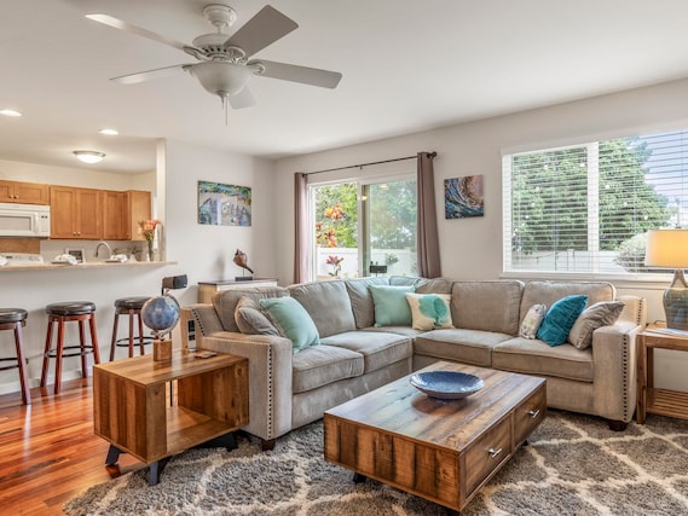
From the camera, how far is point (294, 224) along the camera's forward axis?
594 cm

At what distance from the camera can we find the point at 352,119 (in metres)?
4.32

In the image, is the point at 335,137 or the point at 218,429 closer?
the point at 218,429

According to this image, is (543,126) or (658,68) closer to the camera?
(658,68)

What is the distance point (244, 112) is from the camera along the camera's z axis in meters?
4.09

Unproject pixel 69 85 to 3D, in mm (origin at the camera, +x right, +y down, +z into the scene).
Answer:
(-2058, -1298, 3333)

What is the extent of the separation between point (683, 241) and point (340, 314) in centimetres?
255

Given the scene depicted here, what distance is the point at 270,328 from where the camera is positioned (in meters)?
2.92

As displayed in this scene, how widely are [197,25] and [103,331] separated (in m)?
3.32

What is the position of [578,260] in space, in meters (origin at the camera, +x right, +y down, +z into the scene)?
(2.09, 0.02, 3.91)

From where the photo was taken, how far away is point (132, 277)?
4694mm

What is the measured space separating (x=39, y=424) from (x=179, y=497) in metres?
1.66

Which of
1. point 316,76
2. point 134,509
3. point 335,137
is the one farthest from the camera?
point 335,137

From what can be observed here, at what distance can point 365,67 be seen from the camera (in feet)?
10.0

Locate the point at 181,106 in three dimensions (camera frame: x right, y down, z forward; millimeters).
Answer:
(-1410, -1317, 3860)

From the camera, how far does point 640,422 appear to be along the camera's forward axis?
113 inches

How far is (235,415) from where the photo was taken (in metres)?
2.61

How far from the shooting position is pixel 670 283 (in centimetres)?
342

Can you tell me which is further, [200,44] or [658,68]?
[658,68]

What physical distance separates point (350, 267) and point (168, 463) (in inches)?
135

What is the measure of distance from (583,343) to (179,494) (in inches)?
104

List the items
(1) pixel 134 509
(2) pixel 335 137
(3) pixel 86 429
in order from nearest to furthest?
(1) pixel 134 509
(3) pixel 86 429
(2) pixel 335 137

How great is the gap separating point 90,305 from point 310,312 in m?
2.01
